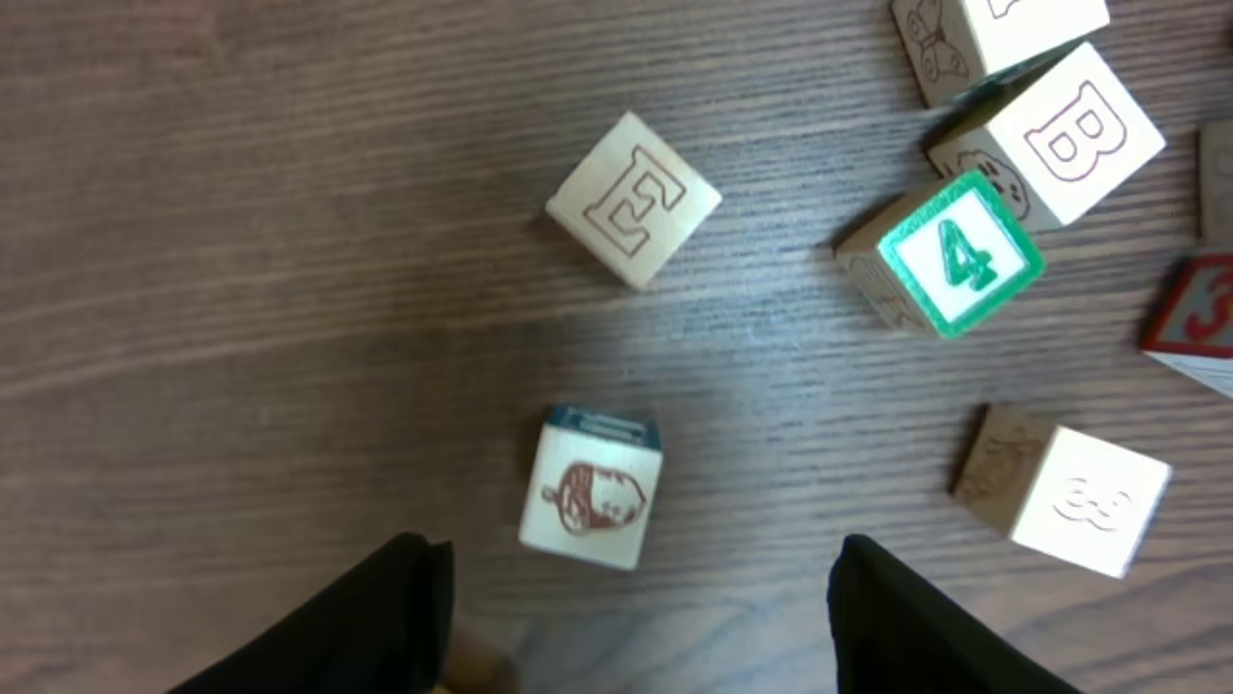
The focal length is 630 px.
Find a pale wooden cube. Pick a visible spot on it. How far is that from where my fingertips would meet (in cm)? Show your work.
Where the fingertips would meet: at (612, 570), depth ~ 9.5 cm
Pale wooden cube: at (630, 203), depth ~ 14.5 cm
Ahead = object depth - fingertip depth = 14.5 - 9.5 = 5.0 cm
Right of the fingertips ~ 0.4 cm
Down from the fingertips ~ -6.7 cm
Straight-line distance = sqrt(ahead**2 + right**2 + down**2) = sqrt(5.0**2 + 0.4**2 + (-6.7)**2) = 8.4 cm
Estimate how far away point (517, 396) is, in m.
0.18
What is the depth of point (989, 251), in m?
0.14
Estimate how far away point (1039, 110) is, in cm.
14.0
